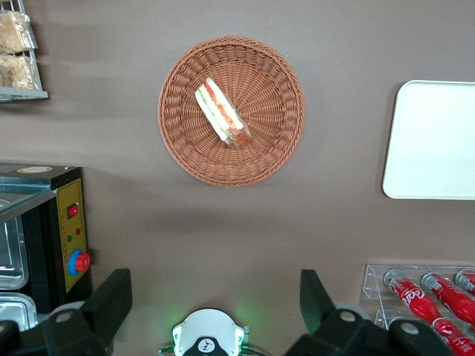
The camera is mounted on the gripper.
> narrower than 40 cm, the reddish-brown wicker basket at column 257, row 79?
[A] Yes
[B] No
A
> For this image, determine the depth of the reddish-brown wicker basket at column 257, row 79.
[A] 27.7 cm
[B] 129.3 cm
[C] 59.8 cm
C
